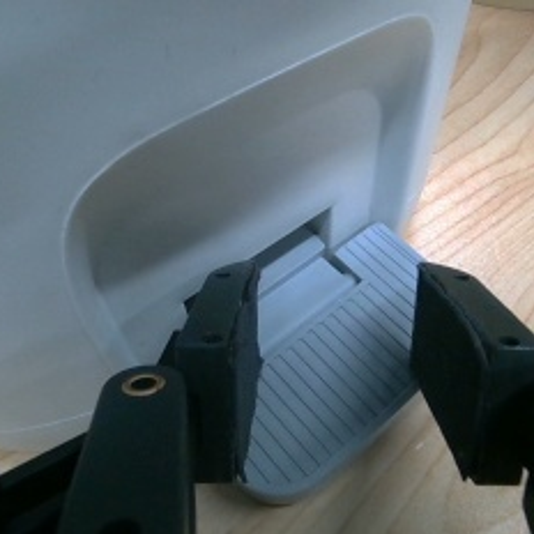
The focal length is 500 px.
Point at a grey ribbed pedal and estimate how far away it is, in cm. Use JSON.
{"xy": [337, 385], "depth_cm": 9.7}
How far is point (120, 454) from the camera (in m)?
0.055
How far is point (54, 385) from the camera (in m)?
0.087
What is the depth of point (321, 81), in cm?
7.9
